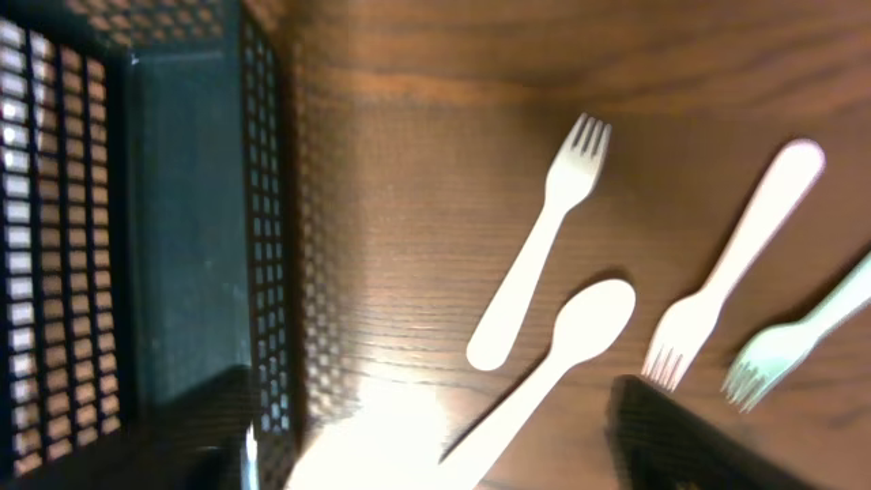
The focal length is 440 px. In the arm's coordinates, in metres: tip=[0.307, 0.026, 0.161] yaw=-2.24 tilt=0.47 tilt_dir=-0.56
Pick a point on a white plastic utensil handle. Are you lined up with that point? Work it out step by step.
White plastic utensil handle: pixel (799, 161)
Spot straight below the gripper: (448, 310)
Error right in the picture ≈ 0.203 m
Error up in the picture ≈ 0.088 m
Picture right, in the arm's axes = (cos(yaw), sin(yaw)) = (cos(-2.24), sin(-2.24)) = (-0.620, -0.784)
Picture up, in the arm's axes = (-sin(yaw), cos(yaw)) = (0.784, -0.620)
Move = error right × picture right + error up × picture up = 0.203 × (-0.620, -0.784) + 0.088 × (0.784, -0.620) = (-0.057, -0.214) m
Target = tip + move = (0.307, 0.026) + (-0.057, -0.214) = (0.250, -0.188) m
Length of the move = √((-0.057)² + (-0.214)²) = 0.221 m
Lined up (within 0.02 m)? 0.221 ≥ 0.02, so no
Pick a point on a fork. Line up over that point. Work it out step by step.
Fork: pixel (576, 165)
Spot straight below the gripper: (448, 310)
Error right in the picture ≈ 0.076 m
Error up in the picture ≈ 0.087 m
Picture right, in the arm's axes = (cos(yaw), sin(yaw)) = (cos(-2.24), sin(-2.24)) = (-0.620, -0.784)
Picture up, in the arm's axes = (-sin(yaw), cos(yaw)) = (0.784, -0.620)
Move = error right × picture right + error up × picture up = 0.076 × (-0.620, -0.784) + 0.087 × (0.784, -0.620) = (0.021, -0.114) m
Target = tip + move = (0.307, 0.026) + (0.021, -0.114) = (0.328, -0.088) m
Length of the move = √(0.021² + (-0.114)²) = 0.116 m
Lined up before the move (within 0.02 m)? 0.116 ≥ 0.02, so no
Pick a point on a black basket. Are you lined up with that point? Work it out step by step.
Black basket: pixel (146, 285)
Spot straight below the gripper: (448, 310)
Error right in the picture ≈ -0.186 m
Error up in the picture ≈ 0.015 m
Picture right, in the arm's axes = (cos(yaw), sin(yaw)) = (cos(-2.24), sin(-2.24)) = (-0.620, -0.784)
Picture up, in the arm's axes = (-sin(yaw), cos(yaw)) = (0.784, -0.620)
Move = error right × picture right + error up × picture up = -0.186 × (-0.620, -0.784) + 0.015 × (0.784, -0.620) = (0.127, 0.137) m
Target = tip + move = (0.307, 0.026) + (0.127, 0.137) = (0.434, 0.163) m
Length of the move = √(0.127² + 0.137²) = 0.187 m
Lined up (within 0.02 m)? 0.187 ≥ 0.02, so no
